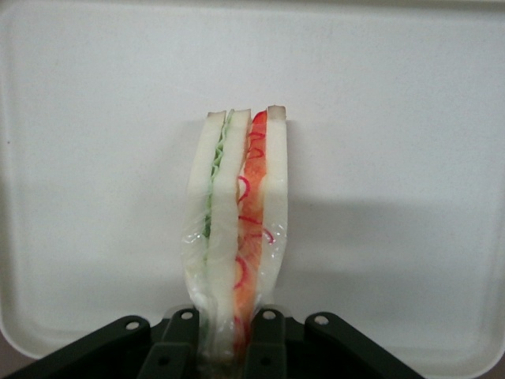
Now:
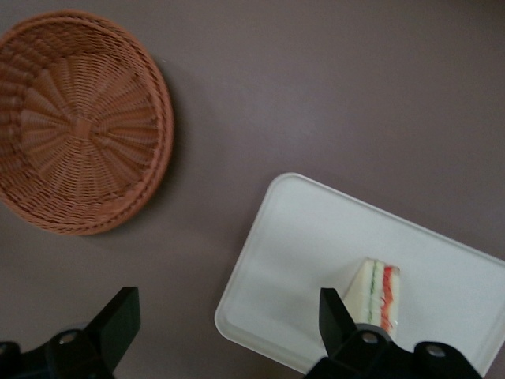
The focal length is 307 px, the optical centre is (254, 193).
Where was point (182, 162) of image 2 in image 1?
out of view
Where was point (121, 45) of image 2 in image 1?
out of view
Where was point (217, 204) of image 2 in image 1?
out of view
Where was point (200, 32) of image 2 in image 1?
out of view
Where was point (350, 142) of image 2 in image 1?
out of view
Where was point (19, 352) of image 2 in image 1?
on the gripper
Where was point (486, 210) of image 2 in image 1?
out of view
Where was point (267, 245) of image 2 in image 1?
[38, 162]
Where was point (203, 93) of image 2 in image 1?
out of view
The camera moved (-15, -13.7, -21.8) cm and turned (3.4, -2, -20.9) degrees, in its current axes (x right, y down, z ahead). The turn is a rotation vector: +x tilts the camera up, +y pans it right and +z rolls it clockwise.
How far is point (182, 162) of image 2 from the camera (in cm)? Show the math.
Match in image 1: out of view, so can't triangulate
Depth ≈ 44.7 cm
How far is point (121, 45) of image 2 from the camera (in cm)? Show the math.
Match in image 1: out of view, so can't triangulate
Depth ≈ 39.2 cm
